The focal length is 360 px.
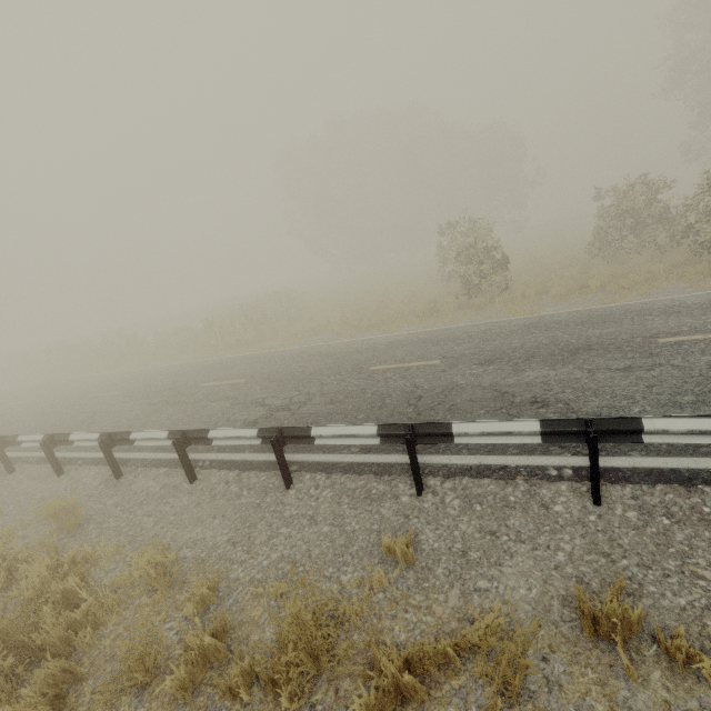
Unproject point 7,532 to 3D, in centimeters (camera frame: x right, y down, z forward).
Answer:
(-587, 298, 599)

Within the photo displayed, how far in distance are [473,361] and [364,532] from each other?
4.81 m

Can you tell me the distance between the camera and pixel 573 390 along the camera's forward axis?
18.9ft

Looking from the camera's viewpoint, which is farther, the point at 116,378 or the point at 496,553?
the point at 116,378

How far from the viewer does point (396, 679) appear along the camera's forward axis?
101 inches

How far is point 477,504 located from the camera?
4234mm

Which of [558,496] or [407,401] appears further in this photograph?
[407,401]

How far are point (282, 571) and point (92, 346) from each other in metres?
26.2

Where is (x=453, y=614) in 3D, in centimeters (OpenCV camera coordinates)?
(86, 227, 311)

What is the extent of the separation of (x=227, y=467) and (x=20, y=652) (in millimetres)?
3142

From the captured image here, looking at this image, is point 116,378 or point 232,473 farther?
point 116,378

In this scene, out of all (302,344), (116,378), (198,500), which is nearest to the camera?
(198,500)

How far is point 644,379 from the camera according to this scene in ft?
18.2

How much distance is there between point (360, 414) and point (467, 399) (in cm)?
197

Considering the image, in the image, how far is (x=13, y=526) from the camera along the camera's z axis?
630 cm

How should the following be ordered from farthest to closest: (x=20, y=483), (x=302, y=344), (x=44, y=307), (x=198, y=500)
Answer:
(x=44, y=307) → (x=302, y=344) → (x=20, y=483) → (x=198, y=500)

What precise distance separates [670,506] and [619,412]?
1.60 meters

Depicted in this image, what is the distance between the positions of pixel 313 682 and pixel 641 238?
64.2 feet

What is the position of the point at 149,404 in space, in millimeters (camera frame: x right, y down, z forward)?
(-6159, 1478, 10625)

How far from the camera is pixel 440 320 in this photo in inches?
511

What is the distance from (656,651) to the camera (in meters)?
2.55
